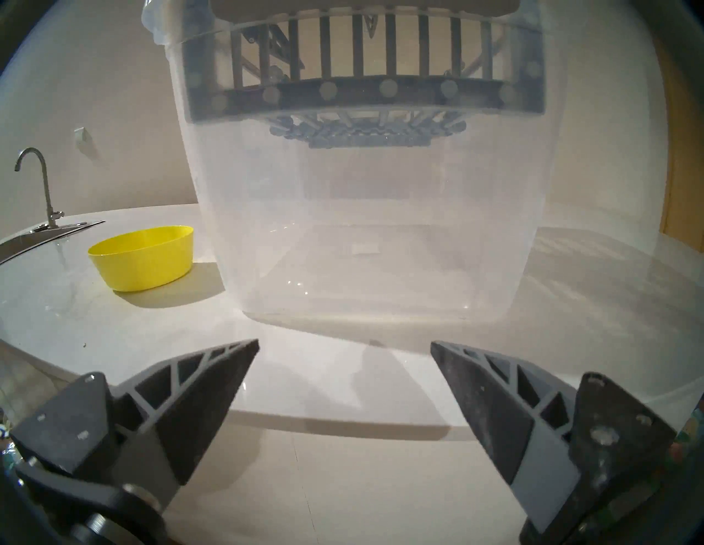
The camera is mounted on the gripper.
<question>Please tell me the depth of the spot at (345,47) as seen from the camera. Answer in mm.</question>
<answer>~127 millimetres</answer>
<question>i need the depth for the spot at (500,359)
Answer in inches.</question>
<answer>~3.1 inches</answer>
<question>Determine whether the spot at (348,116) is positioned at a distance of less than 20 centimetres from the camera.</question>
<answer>yes</answer>
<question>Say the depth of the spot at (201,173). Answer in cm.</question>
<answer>~16.3 centimetres</answer>
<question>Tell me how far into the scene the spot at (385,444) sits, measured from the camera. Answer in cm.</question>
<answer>~11.7 centimetres</answer>
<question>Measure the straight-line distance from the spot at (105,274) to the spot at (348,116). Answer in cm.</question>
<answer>~27.8 centimetres</answer>
